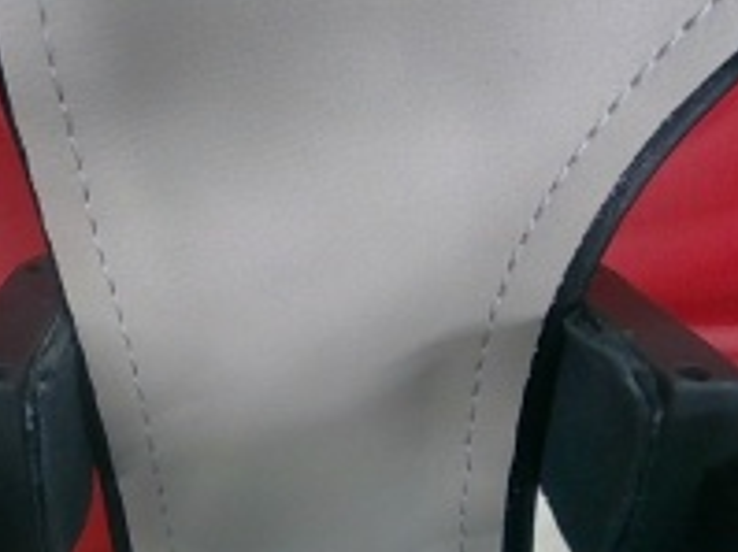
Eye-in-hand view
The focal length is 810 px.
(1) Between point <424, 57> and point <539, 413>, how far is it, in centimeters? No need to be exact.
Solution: 4 centimeters
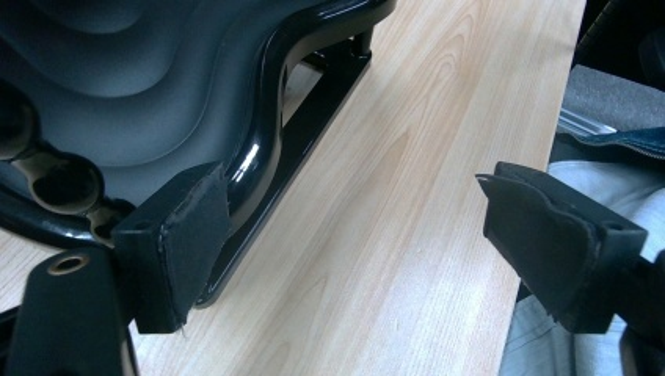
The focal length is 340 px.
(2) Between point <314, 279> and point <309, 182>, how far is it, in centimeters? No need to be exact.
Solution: 8 centimeters
